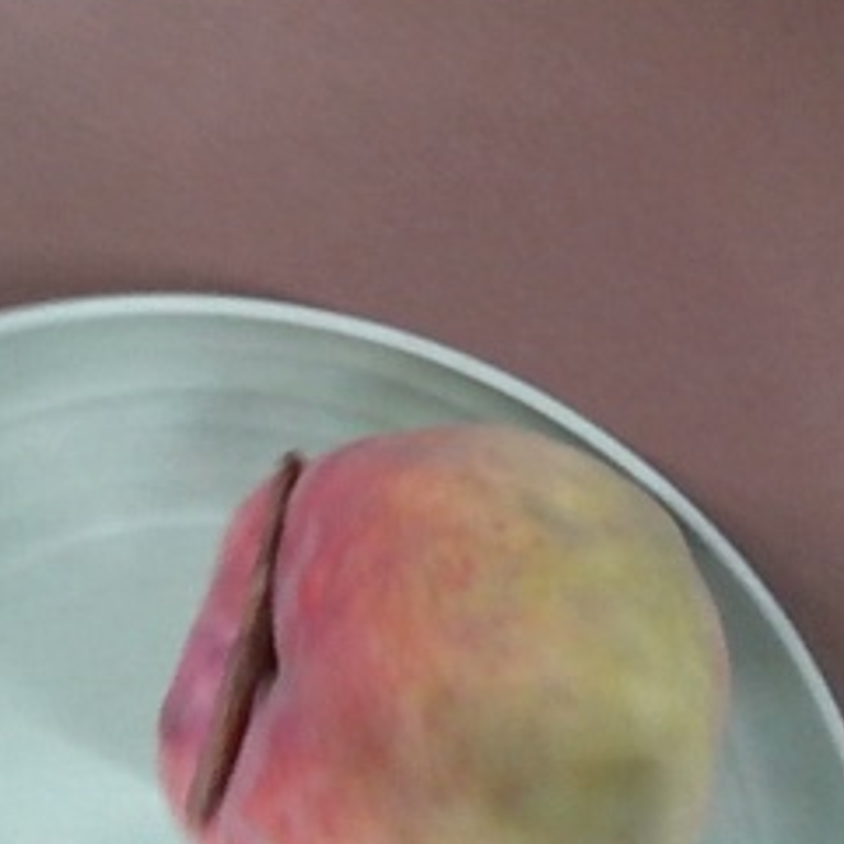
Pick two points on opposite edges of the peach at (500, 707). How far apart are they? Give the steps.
True span ~ 7.4 cm
Opposite edges: (189, 636), (715, 757)
Span in the image = sqrt((715 - 189)**2 + (757 - 636)**2) = 540 px
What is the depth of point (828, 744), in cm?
21.3
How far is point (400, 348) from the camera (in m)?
0.206
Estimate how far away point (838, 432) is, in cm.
23.2
